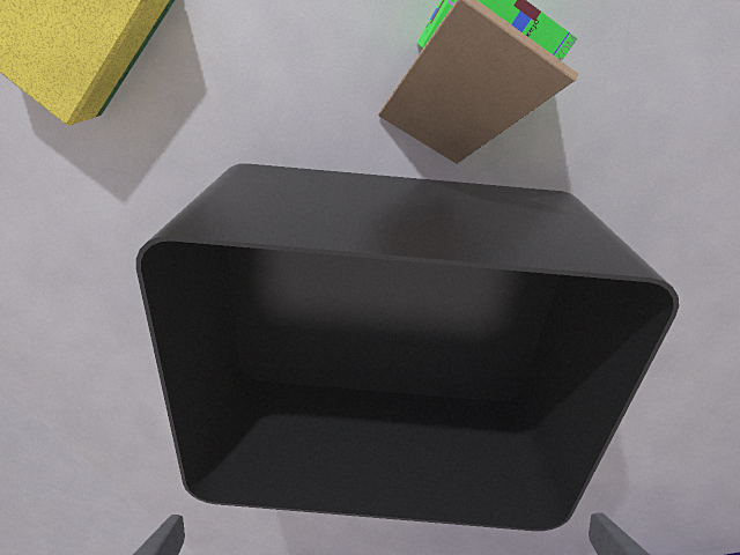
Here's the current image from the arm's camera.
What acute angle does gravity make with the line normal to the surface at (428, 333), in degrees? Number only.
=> 0
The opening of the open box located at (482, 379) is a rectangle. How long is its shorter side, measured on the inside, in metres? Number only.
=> 0.199
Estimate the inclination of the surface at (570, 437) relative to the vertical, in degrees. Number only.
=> 0
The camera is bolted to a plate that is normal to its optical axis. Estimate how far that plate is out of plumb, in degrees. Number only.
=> 60
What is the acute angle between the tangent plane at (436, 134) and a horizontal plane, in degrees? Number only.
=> 50
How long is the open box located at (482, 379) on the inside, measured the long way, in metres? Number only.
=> 0.256
